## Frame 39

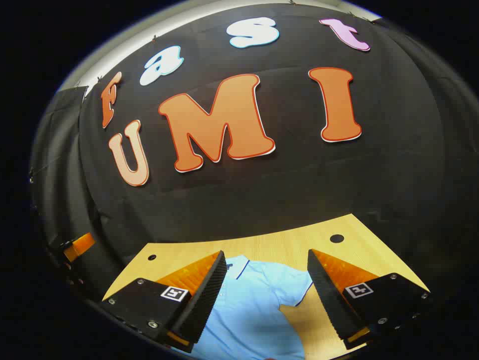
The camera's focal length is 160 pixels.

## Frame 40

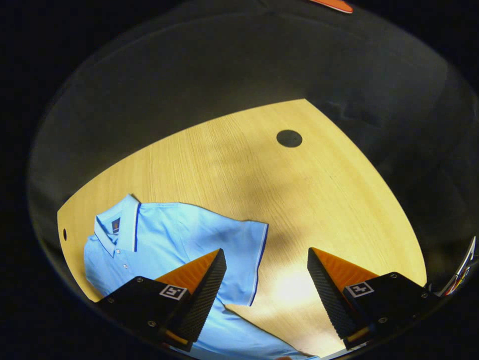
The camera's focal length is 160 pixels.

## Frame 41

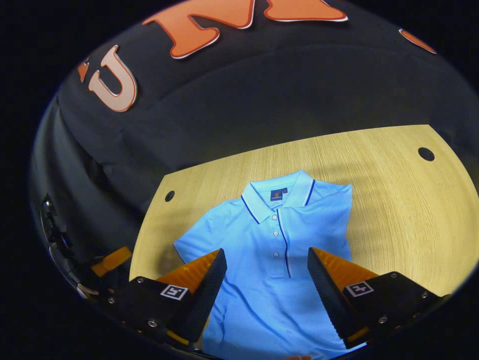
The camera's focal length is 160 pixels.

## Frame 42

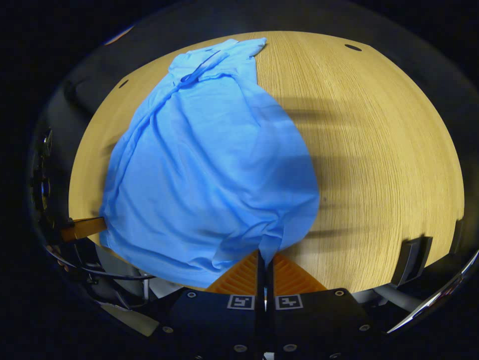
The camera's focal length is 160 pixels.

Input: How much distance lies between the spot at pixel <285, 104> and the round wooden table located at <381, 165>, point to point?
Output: 5.8 in
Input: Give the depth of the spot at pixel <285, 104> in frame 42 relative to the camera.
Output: 7.0 in
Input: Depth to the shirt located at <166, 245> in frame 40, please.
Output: 7.9 in
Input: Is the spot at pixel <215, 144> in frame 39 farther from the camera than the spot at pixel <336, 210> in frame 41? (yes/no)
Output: Yes
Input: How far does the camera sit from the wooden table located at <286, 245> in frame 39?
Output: 20.1 in
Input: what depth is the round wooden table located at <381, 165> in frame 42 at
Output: 5.1 in
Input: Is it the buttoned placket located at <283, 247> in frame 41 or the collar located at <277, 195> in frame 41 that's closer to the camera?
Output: The buttoned placket
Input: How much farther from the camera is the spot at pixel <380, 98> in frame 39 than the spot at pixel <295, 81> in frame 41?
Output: 3.1 in
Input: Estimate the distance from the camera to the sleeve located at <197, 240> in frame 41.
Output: 14.8 in
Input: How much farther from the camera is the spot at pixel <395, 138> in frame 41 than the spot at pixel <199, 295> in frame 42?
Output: 8.3 in
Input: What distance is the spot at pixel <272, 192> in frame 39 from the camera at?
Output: 21.7 in
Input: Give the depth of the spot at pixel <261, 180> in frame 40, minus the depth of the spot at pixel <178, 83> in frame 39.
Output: -7.5 in
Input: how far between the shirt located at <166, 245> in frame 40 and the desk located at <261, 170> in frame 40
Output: 7.9 in
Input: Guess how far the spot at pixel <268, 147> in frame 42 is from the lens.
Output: 6.3 in
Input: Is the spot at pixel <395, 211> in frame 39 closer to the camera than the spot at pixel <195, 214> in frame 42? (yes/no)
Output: No
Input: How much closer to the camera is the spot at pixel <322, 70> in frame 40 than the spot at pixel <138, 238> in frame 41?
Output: 9.7 in
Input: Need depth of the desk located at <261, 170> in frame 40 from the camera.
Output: 10.2 in
